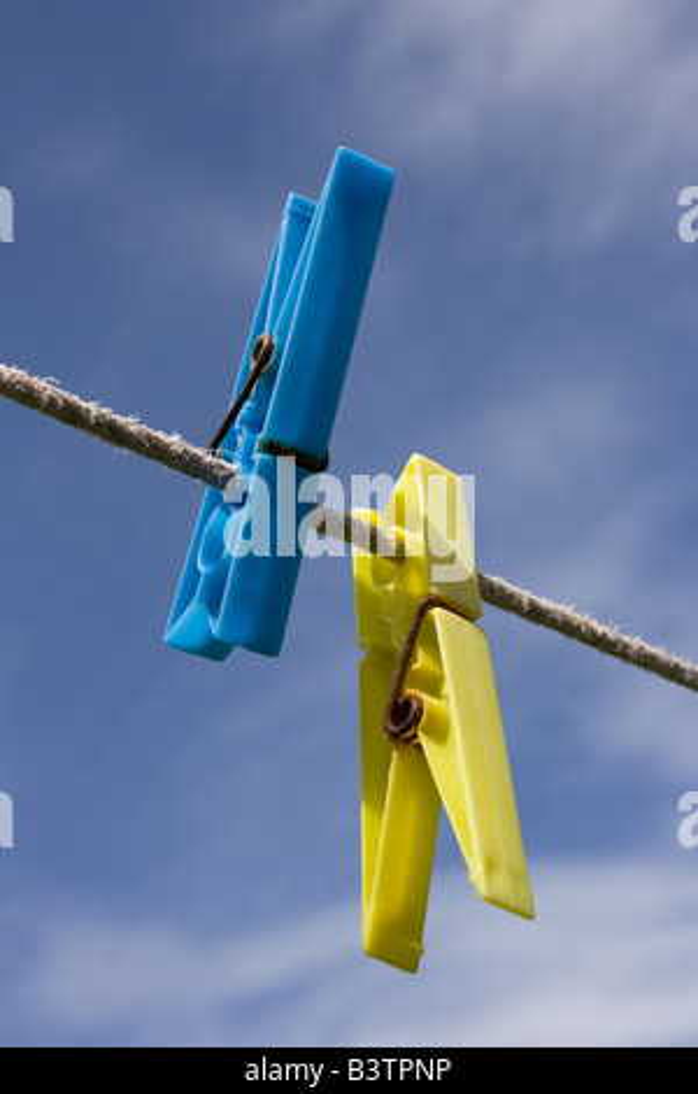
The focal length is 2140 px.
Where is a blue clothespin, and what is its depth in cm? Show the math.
Position in the image: (282, 420)
Edges: (212, 657), (357, 154)
Span in pixels = sqrt((357 - 212)^2 + (657 - 154)^2) = 523 px
Physical span ≈ 7.3 cm
Distance = focal length * physical span / span in pixels = 2140 * 7.3 / 523 = 29.9 cm
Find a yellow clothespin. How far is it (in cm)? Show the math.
Position in the image: (429, 718)
Edges: (415, 969), (419, 457)
Span in pixels = sqrt((419 - 415)^2 + (969 - 457)^2) = 512 px
Physical span ≈ 7.4 cm
Distance = focal length * physical span / span in pixels = 2140 * 7.4 / 512 = 30.9 cm
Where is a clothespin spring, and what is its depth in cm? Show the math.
Position in the image: (410, 701)
Edges: (396, 739), (431, 597)
Span in pixels = sqrt((431 - 396)^2 + (739 - 597)^2) = 146 px
Physical span ≈ 2.1 cm
Distance = focal length * physical span / span in pixels = 2140 * 2.1 / 146 = 30.8 cm
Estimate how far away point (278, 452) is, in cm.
29.8
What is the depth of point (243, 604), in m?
0.294
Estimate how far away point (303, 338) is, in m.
0.300
